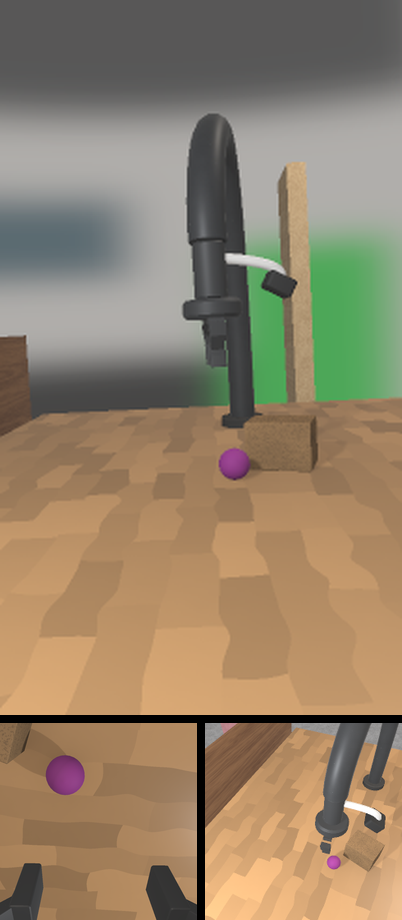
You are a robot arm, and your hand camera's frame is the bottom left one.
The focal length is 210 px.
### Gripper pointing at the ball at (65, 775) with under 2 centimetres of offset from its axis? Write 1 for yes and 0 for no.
0

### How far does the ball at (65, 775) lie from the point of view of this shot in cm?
21.0

